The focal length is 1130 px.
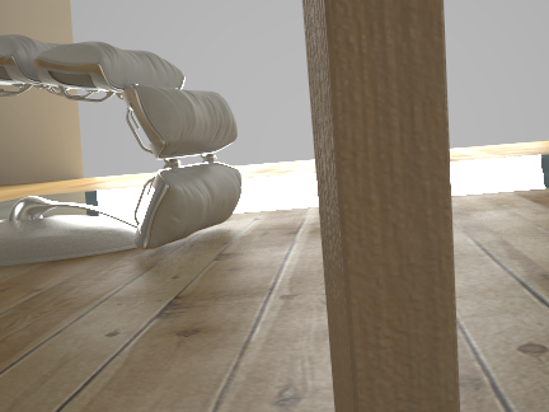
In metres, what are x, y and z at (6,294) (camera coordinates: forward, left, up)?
(1.63, 0.38, -0.12)

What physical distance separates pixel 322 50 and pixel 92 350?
865 mm

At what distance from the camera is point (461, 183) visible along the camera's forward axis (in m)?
3.41

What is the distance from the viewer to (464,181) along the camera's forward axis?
3541mm

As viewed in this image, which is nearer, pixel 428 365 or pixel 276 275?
pixel 428 365

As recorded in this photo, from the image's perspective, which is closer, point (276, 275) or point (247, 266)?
point (276, 275)

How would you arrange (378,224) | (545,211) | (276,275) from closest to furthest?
(378,224), (276,275), (545,211)

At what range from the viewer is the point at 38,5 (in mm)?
8024

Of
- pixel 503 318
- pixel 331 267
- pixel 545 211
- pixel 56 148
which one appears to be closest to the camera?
pixel 331 267

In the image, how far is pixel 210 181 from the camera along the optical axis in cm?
223

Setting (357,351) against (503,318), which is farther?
(503,318)

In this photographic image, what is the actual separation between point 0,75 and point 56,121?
6.09 meters

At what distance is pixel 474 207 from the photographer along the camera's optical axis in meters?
2.45

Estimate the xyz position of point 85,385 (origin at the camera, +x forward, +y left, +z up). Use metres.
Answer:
(0.95, 0.15, -0.15)

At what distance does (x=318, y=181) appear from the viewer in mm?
322

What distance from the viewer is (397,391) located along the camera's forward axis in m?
0.30

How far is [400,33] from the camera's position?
0.93 feet

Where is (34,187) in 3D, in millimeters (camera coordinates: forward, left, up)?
(6809, 1422, 115)

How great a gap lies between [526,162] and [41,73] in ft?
9.65

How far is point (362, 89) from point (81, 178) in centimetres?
789

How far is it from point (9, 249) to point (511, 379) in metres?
1.41

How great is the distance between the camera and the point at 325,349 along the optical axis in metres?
1.01

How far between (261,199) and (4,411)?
2.63m
